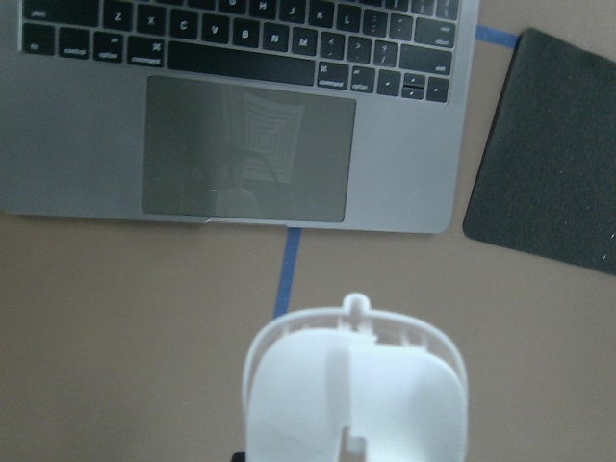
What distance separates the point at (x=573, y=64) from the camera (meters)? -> Roughly 0.355 m.
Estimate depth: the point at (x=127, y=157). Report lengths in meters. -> The camera is 0.283 m from the point at (x=127, y=157).
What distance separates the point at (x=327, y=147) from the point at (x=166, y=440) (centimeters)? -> Approximately 24.2 cm.
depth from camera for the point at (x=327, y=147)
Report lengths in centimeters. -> About 31.3 cm from the camera.
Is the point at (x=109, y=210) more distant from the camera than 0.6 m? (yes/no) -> no
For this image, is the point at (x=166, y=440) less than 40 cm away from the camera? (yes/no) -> yes
